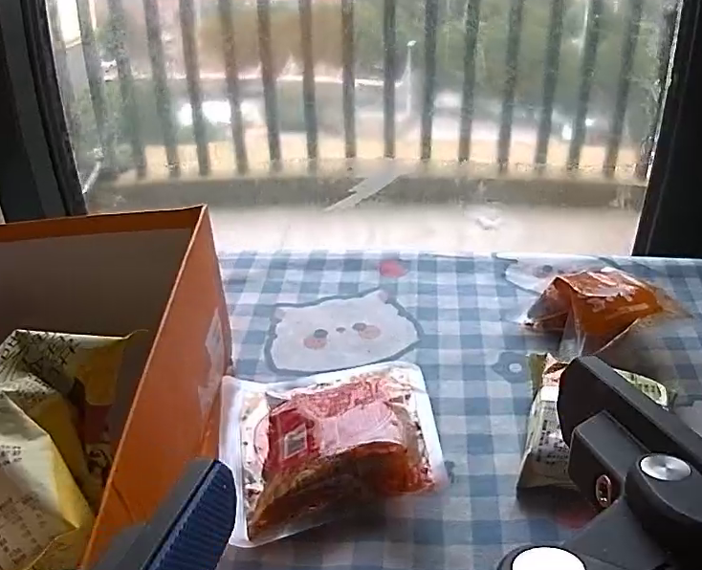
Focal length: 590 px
| point (284,3) depth estimate | 573 millimetres |
| point (622,519)–point (99,232) distance | 317 millimetres |
| camera range to point (307,88) | 631 millimetres |
| point-to-point distance point (284,3)–point (361,93) | 133 millimetres |
| which nearer point (169,46) or point (622,519) | point (622,519) |
| camera depth of point (361,93) | 629 millimetres |
| measured depth of point (63,562) | 187 millimetres |
| distance point (307,88) to point (169,46) | 167 millimetres |
